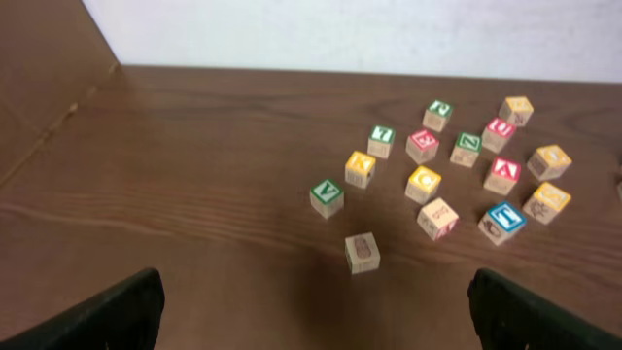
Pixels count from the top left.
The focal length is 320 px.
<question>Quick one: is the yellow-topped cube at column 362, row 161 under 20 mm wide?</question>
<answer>No.</answer>
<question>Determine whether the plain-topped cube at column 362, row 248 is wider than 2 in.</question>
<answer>No.</answer>
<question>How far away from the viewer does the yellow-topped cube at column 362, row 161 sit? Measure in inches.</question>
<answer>Around 15.8 in.</answer>
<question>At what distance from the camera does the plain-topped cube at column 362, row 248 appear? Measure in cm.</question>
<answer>Around 32.9 cm.</answer>
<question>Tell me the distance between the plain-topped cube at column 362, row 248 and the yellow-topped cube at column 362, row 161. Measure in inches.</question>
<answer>Around 4.6 in.</answer>
